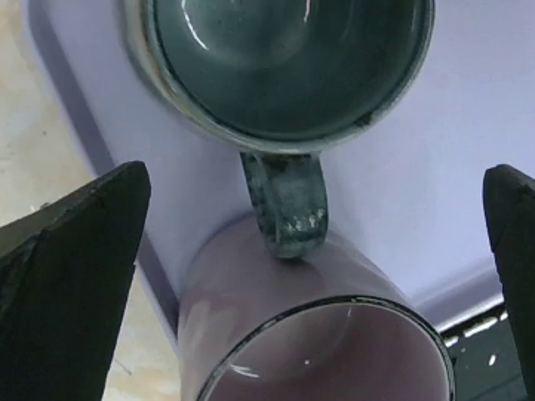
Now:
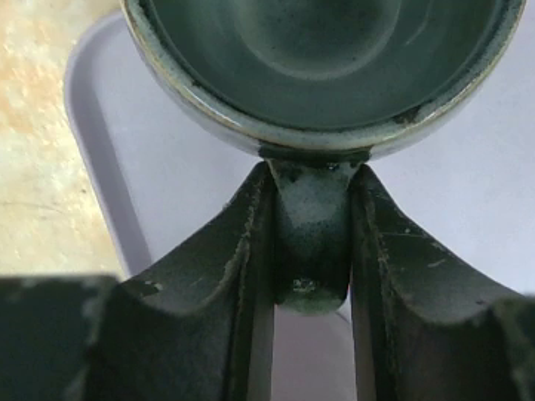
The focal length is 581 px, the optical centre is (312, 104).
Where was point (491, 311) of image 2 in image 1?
on the gripper
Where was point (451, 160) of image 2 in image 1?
hidden
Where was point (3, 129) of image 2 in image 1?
out of view
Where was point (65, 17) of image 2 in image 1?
out of view
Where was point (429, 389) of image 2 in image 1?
on the gripper
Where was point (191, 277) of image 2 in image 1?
on the gripper
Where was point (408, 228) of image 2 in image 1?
on the gripper
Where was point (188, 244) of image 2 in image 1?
on the gripper
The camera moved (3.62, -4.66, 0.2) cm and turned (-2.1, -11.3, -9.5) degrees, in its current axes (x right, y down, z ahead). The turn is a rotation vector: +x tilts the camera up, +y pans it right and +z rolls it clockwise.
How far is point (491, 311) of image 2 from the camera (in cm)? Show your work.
In image 1: it moves with the camera, so can't triangulate
Depth by eye ≈ 3.4 cm
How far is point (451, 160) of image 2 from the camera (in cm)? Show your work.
In image 1: hidden, so can't triangulate
Depth by eye ≈ 23.9 cm
